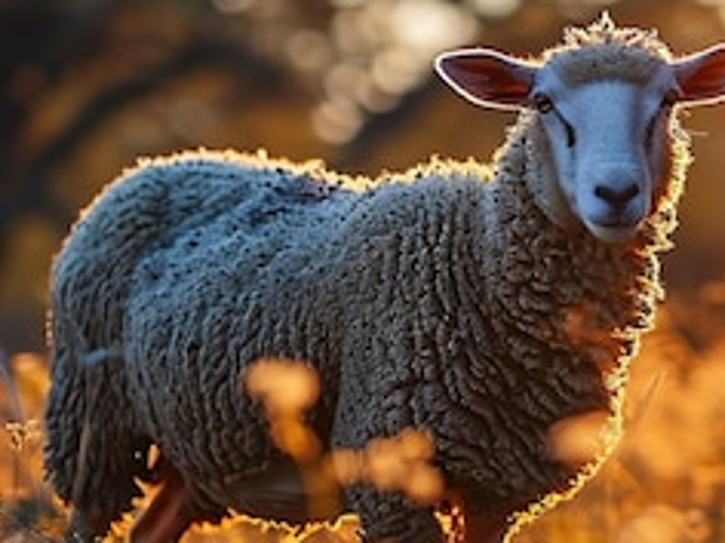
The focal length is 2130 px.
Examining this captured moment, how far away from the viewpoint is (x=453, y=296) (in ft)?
14.9

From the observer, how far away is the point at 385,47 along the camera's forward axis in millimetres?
23359

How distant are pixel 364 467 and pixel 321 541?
2.46m

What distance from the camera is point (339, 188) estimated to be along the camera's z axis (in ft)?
17.6

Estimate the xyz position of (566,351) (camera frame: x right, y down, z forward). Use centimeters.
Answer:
(43, 17, 448)

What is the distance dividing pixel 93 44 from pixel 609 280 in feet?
59.0

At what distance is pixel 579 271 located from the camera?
4.52 meters

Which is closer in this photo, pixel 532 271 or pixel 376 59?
pixel 532 271

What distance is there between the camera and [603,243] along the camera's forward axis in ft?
14.9

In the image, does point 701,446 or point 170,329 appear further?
point 701,446

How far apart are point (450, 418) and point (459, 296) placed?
30cm

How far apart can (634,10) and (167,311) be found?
1788 cm

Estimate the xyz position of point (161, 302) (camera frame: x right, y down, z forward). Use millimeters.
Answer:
(-485, 75, 5211)

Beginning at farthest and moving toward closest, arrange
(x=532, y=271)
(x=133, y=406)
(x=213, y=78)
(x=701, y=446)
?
(x=213, y=78) → (x=701, y=446) → (x=133, y=406) → (x=532, y=271)

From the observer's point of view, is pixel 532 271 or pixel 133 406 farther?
pixel 133 406

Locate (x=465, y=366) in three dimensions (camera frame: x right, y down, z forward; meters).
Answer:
(0.21, 0.20, 4.44)

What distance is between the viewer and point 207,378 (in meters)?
4.93

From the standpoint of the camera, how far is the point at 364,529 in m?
4.50

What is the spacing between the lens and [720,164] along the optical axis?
80.2 feet

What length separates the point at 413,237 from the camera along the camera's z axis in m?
4.68

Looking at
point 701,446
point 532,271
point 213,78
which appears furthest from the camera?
point 213,78

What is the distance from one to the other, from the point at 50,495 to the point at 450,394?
1612 mm

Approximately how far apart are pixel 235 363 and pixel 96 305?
32.6 inches
